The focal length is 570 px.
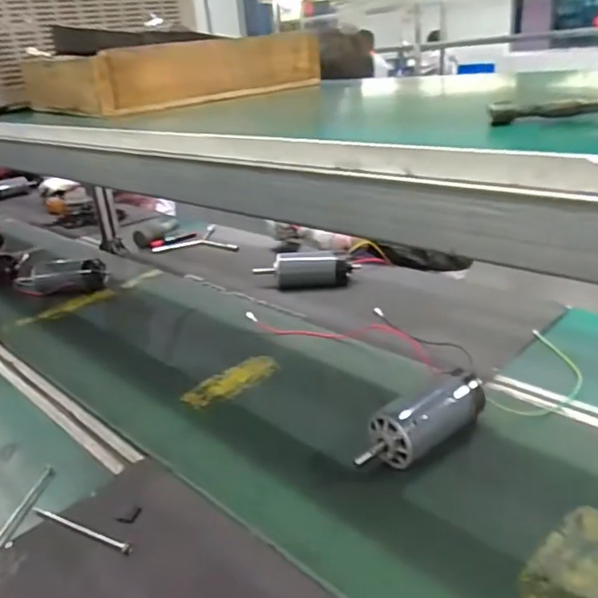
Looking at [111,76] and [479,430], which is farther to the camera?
[479,430]

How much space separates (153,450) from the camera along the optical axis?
73.1cm

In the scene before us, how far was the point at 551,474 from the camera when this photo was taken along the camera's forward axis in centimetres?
63.9

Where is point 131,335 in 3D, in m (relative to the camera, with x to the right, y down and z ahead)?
(-0.320, 0.070, 1.087)

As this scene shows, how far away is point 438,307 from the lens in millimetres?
1036

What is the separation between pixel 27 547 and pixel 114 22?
2.414ft

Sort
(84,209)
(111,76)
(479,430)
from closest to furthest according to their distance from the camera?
(111,76)
(479,430)
(84,209)

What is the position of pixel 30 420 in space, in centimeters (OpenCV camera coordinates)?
(-38.1, 17.3, 81.0)

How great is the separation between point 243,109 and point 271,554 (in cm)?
50.2

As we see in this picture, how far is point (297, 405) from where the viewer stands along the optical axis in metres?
0.797

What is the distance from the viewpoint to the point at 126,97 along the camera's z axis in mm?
614

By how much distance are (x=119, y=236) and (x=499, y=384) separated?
1.060 m

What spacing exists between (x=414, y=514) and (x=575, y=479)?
7.59 inches

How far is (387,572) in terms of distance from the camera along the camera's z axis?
0.530 meters

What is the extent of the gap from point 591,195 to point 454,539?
1.392 ft

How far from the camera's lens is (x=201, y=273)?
1.314m

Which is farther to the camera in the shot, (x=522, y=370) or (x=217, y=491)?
(x=522, y=370)

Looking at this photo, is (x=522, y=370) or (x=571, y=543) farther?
(x=522, y=370)

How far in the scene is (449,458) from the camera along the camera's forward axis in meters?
0.671

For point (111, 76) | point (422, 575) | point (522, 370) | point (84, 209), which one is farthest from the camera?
point (84, 209)

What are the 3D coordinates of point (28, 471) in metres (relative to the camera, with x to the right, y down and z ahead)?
(-0.335, 0.214, 0.706)

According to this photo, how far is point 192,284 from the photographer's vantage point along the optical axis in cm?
124.9

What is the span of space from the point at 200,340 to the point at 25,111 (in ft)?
1.463
